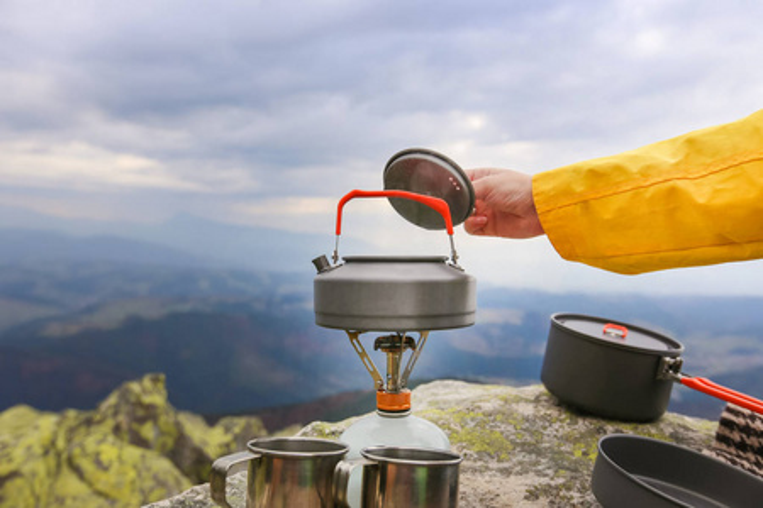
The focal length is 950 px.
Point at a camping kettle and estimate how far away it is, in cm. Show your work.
Position in the image: (402, 275)
Edges: (367, 331), (451, 161)
Span in the image = sqrt((451 - 367)^2 + (331 - 161)^2) = 190 px
Real span: about 16.1 cm
Distance = focal length * real span / span in the image = 950 * 16.1 / 190 = 80.5 cm
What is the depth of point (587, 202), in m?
0.95
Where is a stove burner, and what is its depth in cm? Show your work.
Position in the image: (394, 361)
Edges: (389, 336), (395, 410)
Span in the image = sqrt((395 - 389)^2 + (410 - 336)^2) = 74 px
Real span: about 6.7 cm
Distance = focal length * real span / span in the image = 950 * 6.7 / 74 = 86.0 cm
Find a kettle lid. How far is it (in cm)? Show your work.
Position in the image: (431, 185)
Edges: (387, 163), (470, 210)
Span in the image = sqrt((470 - 387)^2 + (210 - 163)^2) = 95 px
Real span: about 9.0 cm
Distance = focal length * real span / span in the image = 950 * 9.0 / 95 = 90.0 cm
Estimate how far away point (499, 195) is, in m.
1.02
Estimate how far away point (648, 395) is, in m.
1.19
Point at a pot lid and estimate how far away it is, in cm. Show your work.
Position in the image: (616, 332)
Edges: (551, 317), (682, 347)
Span in the image = sqrt((682 - 551)^2 + (347 - 317)^2) = 134 px
Real span: about 17.8 cm
Distance = focal length * real span / span in the image = 950 * 17.8 / 134 = 126.2 cm
